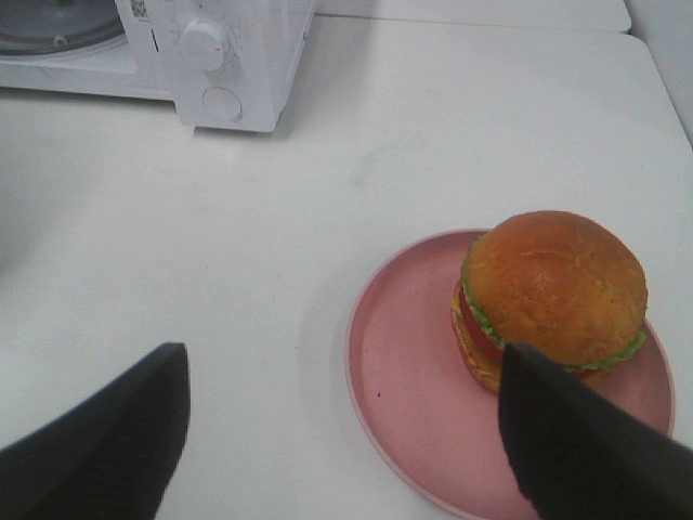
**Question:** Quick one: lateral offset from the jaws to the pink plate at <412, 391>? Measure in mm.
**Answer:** Best guess: 48 mm to the right.

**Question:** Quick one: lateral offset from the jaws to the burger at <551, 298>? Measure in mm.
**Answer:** Best guess: 110 mm to the right.

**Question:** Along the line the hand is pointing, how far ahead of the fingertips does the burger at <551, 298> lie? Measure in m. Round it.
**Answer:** Close to 0.15 m.

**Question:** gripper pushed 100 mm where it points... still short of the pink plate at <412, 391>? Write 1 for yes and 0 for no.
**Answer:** 1

